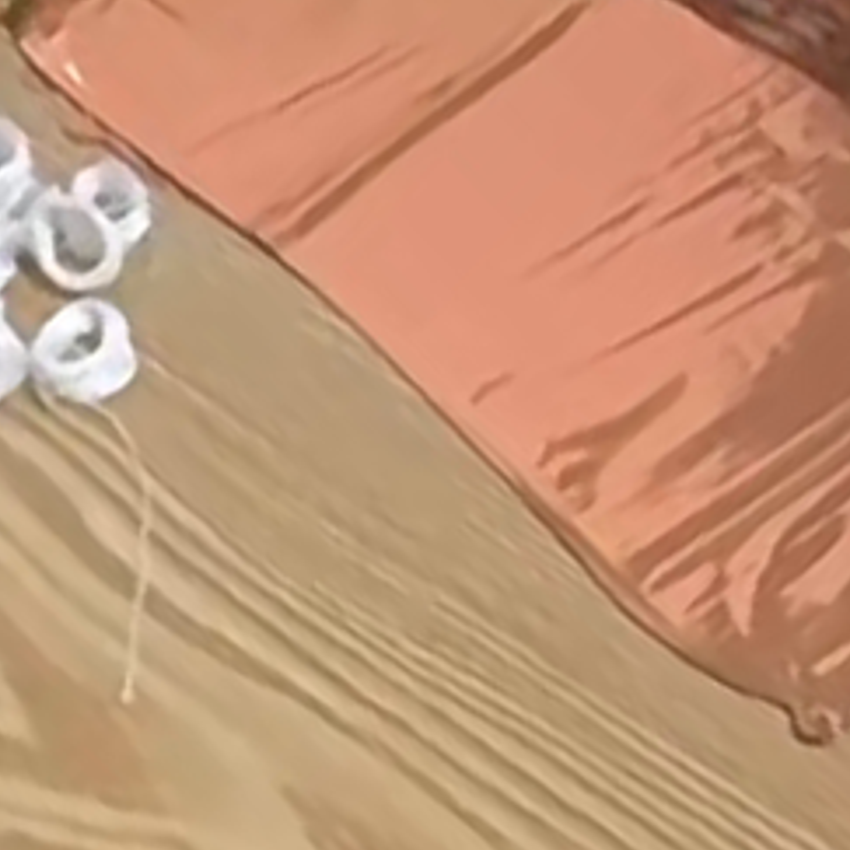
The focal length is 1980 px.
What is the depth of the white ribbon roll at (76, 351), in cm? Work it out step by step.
Edge pixels: (29, 355), (137, 355)
Actual span: about 2.8 cm
Span in pixels = 137 - 29 = 108 px
Depth = focal length * actual span / span in pixels = 1980 * 2.8 / 108 = 51.3 cm
